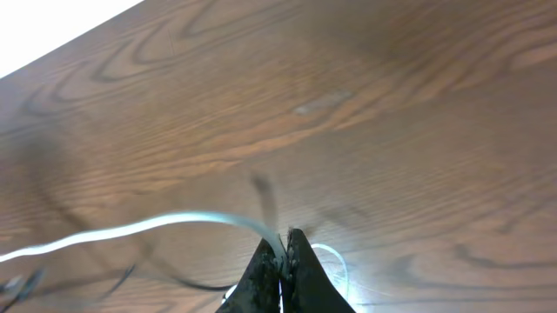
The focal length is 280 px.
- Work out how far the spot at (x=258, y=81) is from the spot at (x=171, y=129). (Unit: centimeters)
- around 16.8cm
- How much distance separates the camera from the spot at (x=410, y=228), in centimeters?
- around 35.6cm
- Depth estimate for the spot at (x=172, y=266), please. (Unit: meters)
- around 0.445m
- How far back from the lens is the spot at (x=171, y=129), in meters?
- around 0.472m
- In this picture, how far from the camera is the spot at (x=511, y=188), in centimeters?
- around 33.0cm
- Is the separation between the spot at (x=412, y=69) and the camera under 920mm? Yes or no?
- yes
